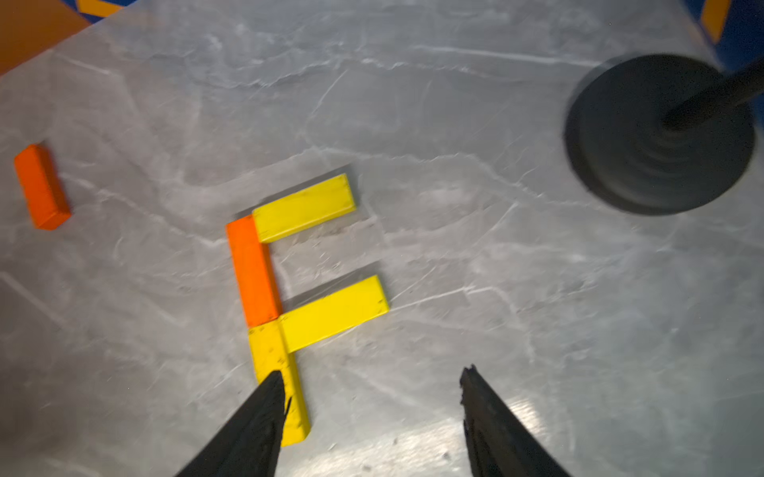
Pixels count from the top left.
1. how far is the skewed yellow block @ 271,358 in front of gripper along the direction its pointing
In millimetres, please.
Roughly 93 millimetres
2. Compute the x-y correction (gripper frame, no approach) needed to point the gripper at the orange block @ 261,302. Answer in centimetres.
9.9 centimetres left, 6.5 centimetres down
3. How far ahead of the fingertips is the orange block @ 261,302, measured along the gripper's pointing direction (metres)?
Roughly 0.119 metres
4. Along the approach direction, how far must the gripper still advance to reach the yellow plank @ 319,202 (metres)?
Roughly 0.156 metres
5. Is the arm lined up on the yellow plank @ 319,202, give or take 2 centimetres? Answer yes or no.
No
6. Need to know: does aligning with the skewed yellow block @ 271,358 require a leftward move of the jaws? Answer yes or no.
Yes
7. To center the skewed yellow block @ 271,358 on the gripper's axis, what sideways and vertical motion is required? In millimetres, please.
86 millimetres left, 99 millimetres down
